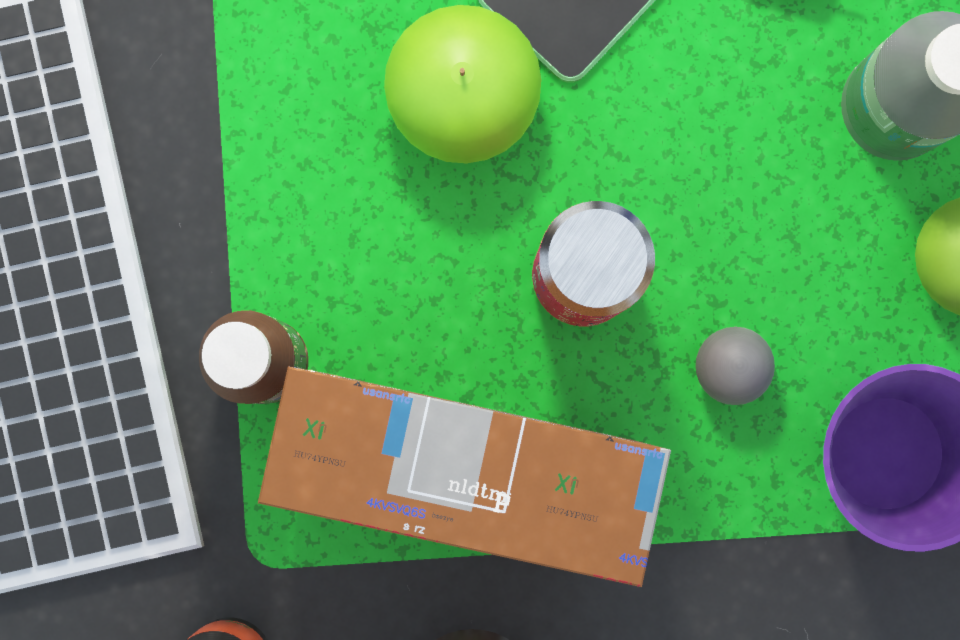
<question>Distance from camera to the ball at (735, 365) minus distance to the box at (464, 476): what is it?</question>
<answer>Approximately 17.4 cm.</answer>
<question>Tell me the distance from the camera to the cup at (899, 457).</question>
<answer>Approximately 110.3 cm.</answer>
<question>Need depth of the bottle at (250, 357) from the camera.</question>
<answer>Approximately 96.9 cm.</answer>
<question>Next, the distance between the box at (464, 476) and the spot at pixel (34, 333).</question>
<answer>Approximately 30.2 cm.</answer>
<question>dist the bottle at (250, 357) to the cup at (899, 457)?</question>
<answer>Approximately 35.0 cm.</answer>
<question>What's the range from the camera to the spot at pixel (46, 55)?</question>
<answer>Approximately 109.9 cm.</answer>
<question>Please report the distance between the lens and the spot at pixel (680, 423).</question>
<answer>Approximately 110.8 cm.</answer>
